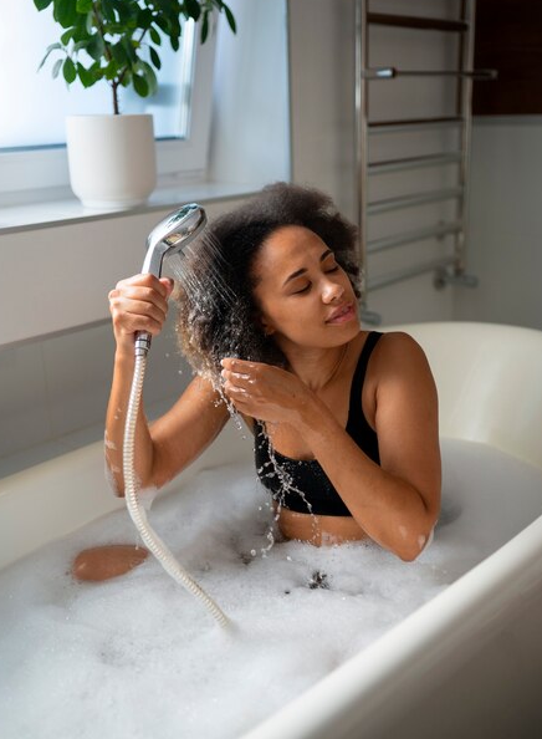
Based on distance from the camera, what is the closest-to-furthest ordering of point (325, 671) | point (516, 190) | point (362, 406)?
point (325, 671)
point (362, 406)
point (516, 190)

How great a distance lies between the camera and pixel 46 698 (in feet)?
3.97

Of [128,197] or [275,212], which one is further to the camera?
[128,197]

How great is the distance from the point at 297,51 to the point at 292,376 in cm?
133

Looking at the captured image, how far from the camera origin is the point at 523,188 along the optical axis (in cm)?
284

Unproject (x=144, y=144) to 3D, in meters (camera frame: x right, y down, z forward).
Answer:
(-0.27, -0.48, 1.82)

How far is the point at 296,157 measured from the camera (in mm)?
2307

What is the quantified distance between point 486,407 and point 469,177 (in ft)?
3.68

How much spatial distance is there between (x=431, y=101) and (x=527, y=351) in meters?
1.12

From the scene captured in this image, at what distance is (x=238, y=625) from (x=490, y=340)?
3.71 feet

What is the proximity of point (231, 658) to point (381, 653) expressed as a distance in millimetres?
383

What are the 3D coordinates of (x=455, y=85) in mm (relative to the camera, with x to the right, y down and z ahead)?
(622, -958, 2855)

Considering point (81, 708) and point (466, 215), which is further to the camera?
point (466, 215)

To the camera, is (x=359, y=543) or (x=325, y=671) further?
(x=359, y=543)

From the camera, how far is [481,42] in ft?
9.36

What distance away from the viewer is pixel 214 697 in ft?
3.79

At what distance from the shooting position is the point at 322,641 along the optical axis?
1.24 meters

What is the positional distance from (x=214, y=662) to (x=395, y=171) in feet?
5.89

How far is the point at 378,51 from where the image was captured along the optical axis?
2521 millimetres

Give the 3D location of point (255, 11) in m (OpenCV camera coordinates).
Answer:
(-0.04, -0.94, 2.24)

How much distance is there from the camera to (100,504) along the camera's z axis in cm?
167

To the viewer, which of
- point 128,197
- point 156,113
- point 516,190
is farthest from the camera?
point 516,190

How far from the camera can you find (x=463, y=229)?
288 cm
